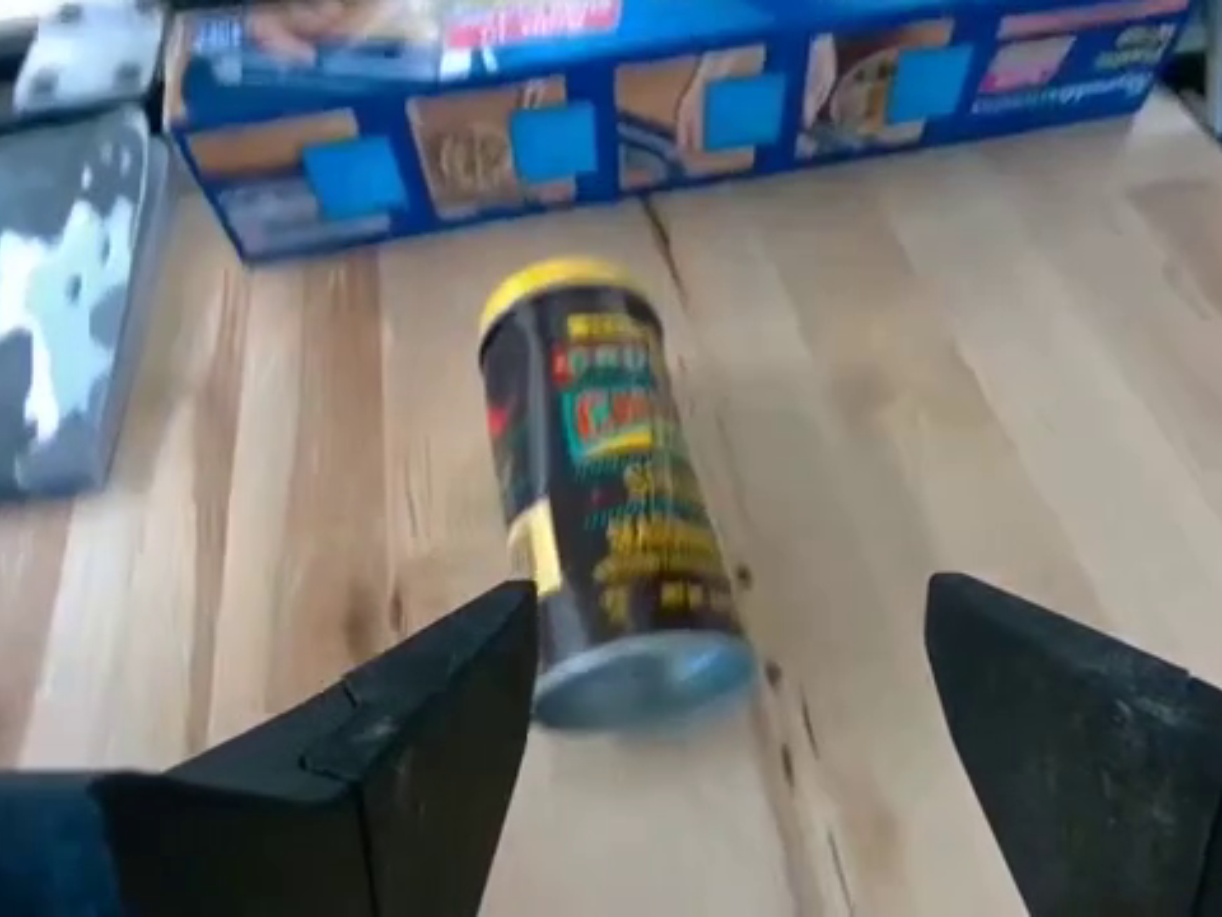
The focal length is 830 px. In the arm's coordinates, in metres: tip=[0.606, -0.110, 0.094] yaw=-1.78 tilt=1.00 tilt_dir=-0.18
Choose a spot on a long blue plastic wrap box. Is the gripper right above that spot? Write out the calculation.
Long blue plastic wrap box: pixel (675, 105)
Spot straight below the gripper: (721, 805)
Gap right in the image: about -0.006 m
Gap up in the image: about 0.211 m
Image right, in the arm's axes = (cos(yaw), sin(yaw)) = (cos(-1.78), sin(-1.78)) = (-0.208, -0.978)
Image up, in the arm's axes = (-sin(yaw), cos(yaw)) = (0.978, -0.208)
Move = gap right * image right + gap up * image up = -0.006 * (-0.208, -0.978) + 0.211 * (0.978, -0.208) = (0.208, -0.038) m
Goal = tip + move = (0.606, -0.110) + (0.208, -0.038) = (0.814, -0.148) m
Distance to move = sqrt(0.208^2 + (-0.038)^2) = 0.211 m
Lined up (within 0.02 m)? 0.211 >= 0.02, so no
